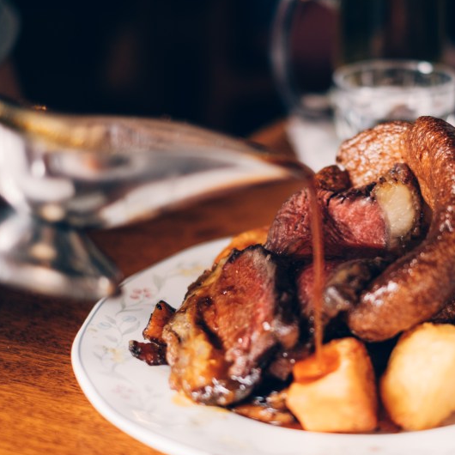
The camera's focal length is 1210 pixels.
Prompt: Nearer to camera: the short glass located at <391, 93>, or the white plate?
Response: The white plate.

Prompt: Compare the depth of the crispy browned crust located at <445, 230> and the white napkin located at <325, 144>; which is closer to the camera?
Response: The crispy browned crust.

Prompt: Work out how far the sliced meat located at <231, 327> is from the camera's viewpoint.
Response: 55.7 cm.

